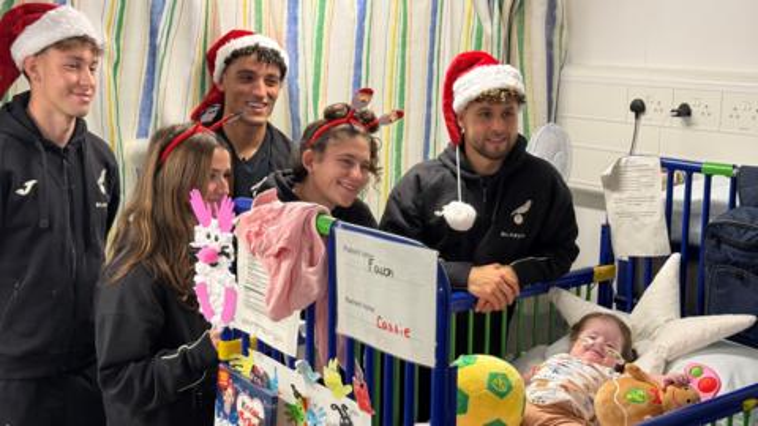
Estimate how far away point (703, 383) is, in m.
2.553
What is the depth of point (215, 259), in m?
1.977
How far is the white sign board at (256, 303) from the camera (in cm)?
194.4
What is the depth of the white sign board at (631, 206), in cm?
295.3
